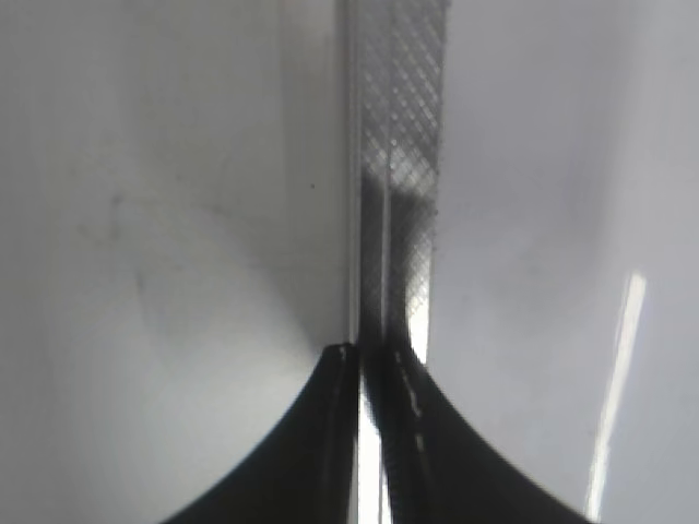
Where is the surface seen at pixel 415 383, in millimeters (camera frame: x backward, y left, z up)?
(-97, -11, -25)

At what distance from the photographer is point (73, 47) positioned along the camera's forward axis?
96 mm

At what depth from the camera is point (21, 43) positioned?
0.095 metres

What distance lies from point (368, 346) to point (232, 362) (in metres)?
0.031

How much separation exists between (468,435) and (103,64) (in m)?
0.089

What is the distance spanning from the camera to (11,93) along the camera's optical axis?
96 mm

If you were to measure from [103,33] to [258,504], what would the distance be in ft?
0.270

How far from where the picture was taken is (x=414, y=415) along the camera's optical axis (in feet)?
0.287

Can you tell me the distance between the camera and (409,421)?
0.087m

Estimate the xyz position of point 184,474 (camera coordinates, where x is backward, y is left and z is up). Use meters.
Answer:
(-0.123, 0.038, -0.052)

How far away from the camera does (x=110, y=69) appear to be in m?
0.097

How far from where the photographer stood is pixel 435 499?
6.6 cm

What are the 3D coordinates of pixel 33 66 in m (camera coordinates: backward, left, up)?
(-0.096, 0.056, 0.032)

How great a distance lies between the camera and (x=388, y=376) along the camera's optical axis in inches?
4.12

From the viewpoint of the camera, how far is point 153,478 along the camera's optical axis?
0.124 metres
